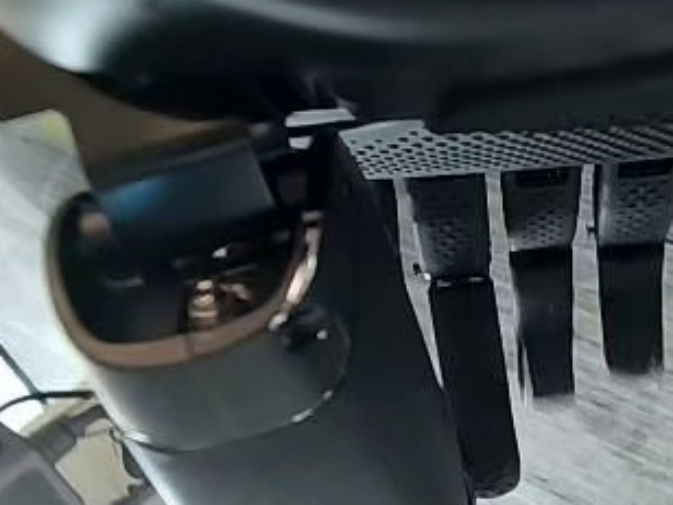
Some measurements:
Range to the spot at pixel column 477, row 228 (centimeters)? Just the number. 14.8
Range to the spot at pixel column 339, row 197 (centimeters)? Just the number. 6.9
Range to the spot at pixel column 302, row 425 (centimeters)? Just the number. 6.8
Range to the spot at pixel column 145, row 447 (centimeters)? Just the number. 7.0
